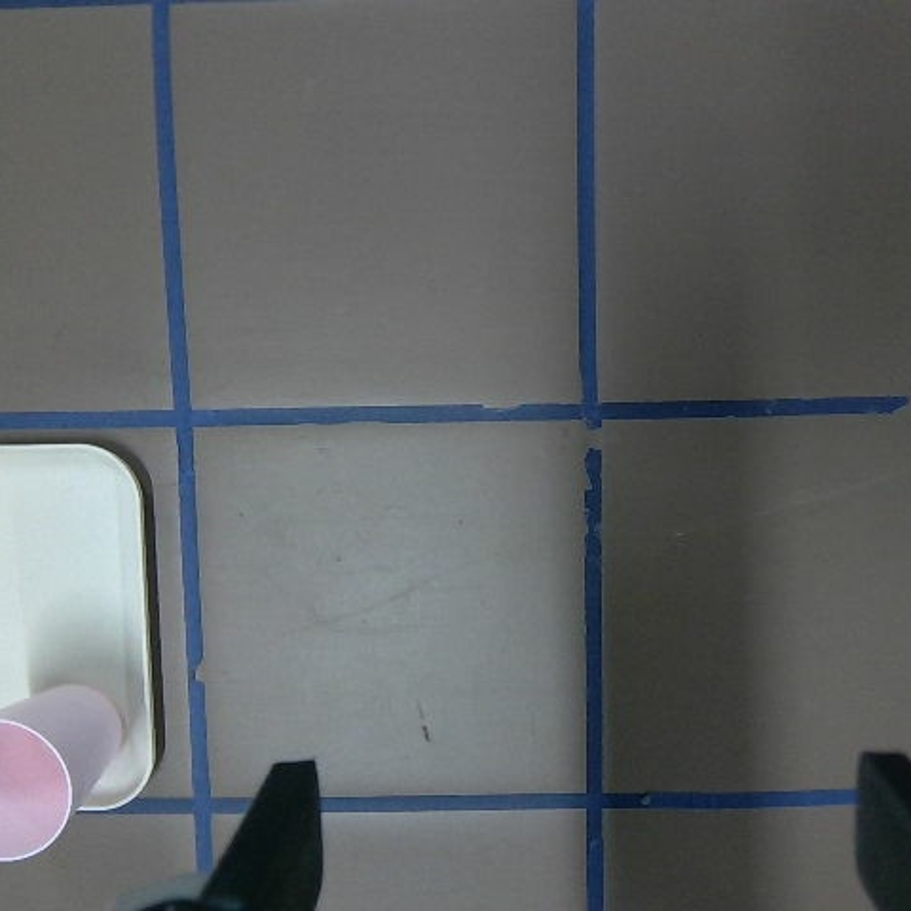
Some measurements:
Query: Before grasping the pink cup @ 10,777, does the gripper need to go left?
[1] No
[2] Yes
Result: [2]
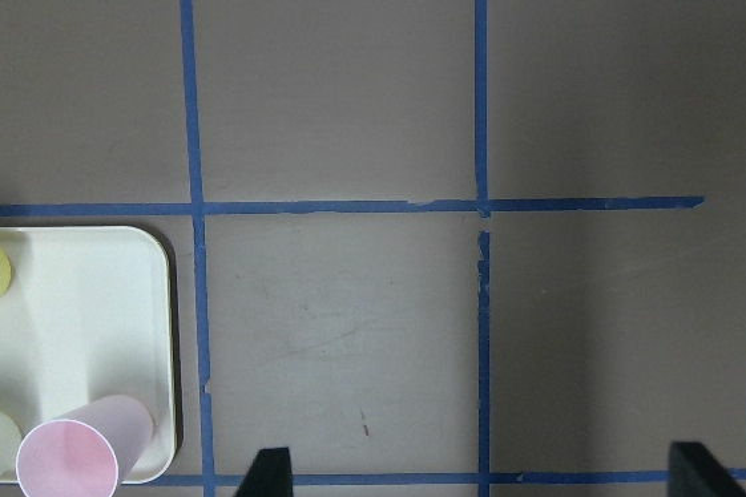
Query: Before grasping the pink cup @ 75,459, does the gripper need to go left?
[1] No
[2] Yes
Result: [2]
